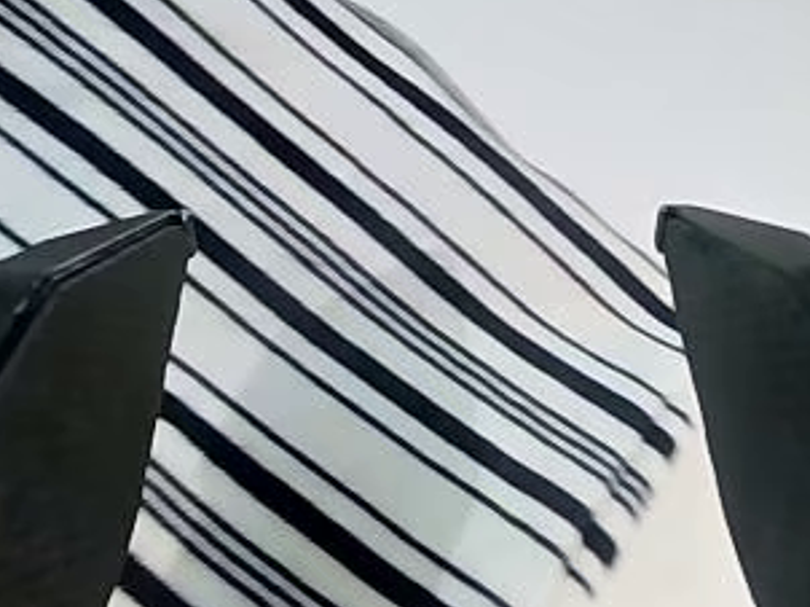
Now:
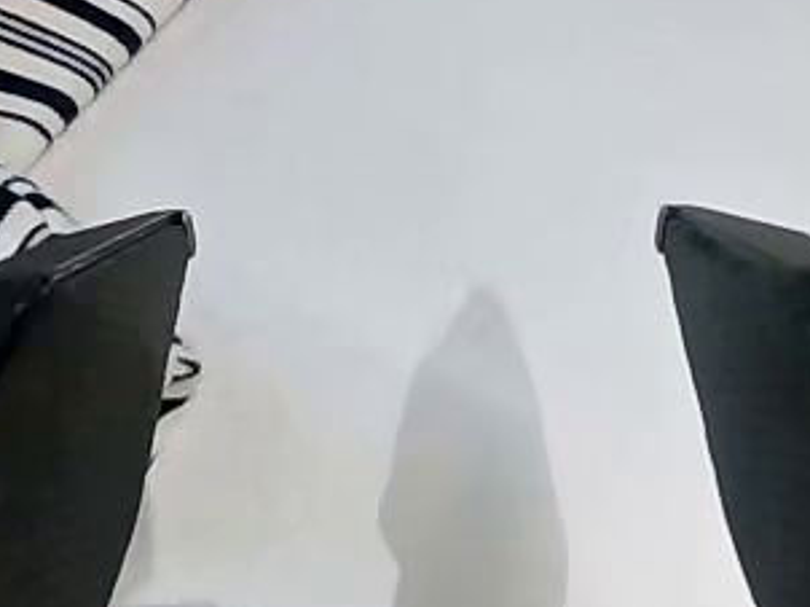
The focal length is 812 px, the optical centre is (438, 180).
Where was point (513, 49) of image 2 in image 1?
out of view
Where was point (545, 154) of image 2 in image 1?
out of view
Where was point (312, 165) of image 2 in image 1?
out of view
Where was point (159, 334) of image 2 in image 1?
on the gripper
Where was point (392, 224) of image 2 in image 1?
out of view
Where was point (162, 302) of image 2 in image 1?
on the gripper
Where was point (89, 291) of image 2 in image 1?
on the gripper
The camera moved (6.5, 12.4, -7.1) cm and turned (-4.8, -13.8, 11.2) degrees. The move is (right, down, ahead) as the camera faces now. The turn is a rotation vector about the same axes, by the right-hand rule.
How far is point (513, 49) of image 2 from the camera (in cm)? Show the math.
In image 1: out of view, so can't triangulate
Depth ≈ 17.5 cm
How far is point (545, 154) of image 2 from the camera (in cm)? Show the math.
In image 1: out of view, so can't triangulate
Depth ≈ 16.2 cm
